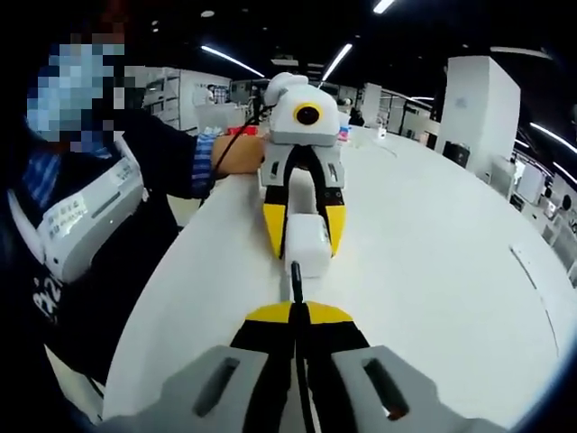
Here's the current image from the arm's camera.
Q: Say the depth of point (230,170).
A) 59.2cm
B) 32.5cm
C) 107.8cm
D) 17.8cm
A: B)
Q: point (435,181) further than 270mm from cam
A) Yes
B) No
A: A)
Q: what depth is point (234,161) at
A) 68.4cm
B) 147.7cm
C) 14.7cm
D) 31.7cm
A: D)
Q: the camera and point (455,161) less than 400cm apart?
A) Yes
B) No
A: A)
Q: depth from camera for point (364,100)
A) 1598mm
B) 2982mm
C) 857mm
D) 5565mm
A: D)
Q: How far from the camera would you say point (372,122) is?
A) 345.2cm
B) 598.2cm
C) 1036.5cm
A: B)
